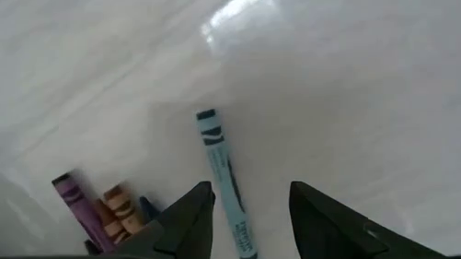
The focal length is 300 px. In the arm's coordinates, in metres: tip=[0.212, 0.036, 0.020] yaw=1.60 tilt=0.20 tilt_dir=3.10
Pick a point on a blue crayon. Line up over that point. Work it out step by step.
Blue crayon: at (230, 200)
Going straight down, the gripper lands at: (244, 176)
Gap right in the image ≈ -0.006 m
Gap up in the image ≈ -0.011 m
Image right, in the arm's axes = (cos(yaw), sin(yaw)) = (cos(1.60), sin(1.60)) = (-0.029, 1.000)
Image up, in the arm's axes = (-sin(yaw), cos(yaw)) = (-1.000, -0.029)
Move = gap right × image right + gap up × image up = -0.006 × (-0.029, 1.000) + (-0.011) × (-1.000, -0.029) = (0.011, -0.006) m
New position = tip + move = (0.212, 0.036) + (0.011, -0.006) = (0.223, 0.030) m
Length of the move = √(0.011² + (-0.006)²) = 0.013 m
Lined up to begin with (within 0.02 m)? 0.013 < 0.02, so yes
